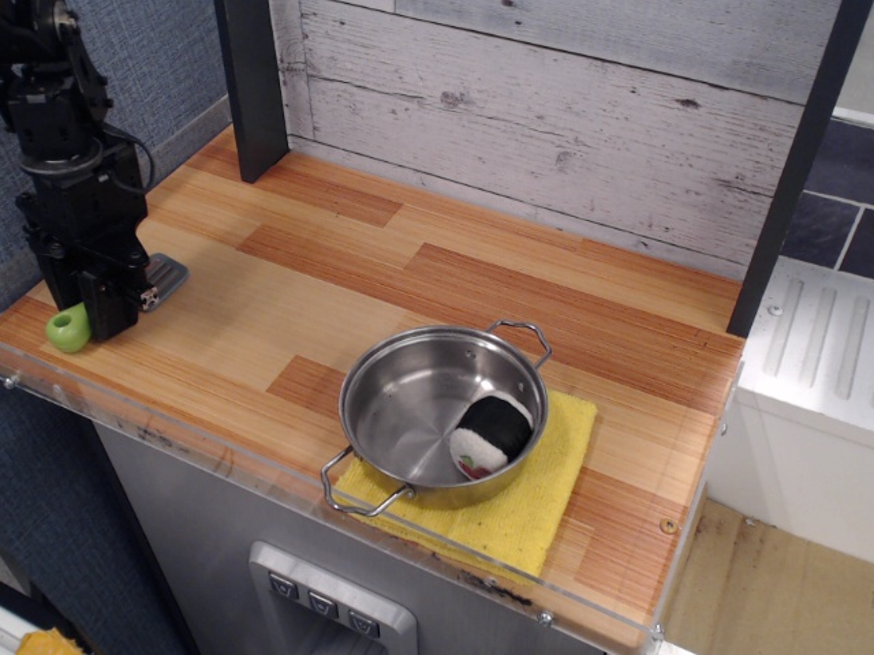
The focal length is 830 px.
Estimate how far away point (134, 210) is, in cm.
45.5
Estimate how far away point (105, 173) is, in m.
0.43
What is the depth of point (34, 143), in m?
0.40
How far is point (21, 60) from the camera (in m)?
0.37
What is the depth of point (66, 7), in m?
0.38
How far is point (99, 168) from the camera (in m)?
0.42
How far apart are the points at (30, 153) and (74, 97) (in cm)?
3.5
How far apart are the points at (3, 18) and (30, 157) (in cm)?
9.3
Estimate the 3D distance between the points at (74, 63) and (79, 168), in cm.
5.2
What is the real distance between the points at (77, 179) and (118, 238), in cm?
3.6
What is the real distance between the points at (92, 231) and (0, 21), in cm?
13.3
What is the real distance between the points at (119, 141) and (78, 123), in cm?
2.6
